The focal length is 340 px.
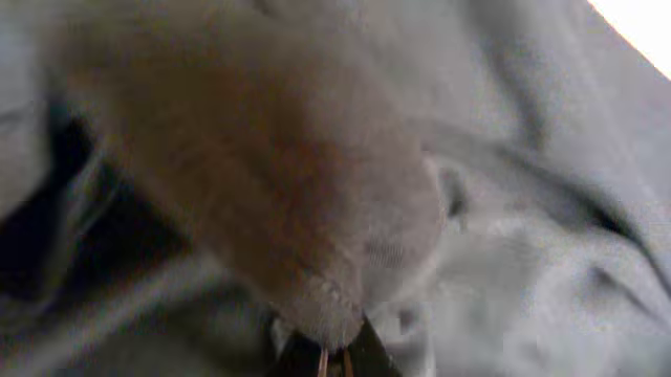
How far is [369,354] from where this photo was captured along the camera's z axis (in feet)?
0.200

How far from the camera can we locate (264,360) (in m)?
0.126
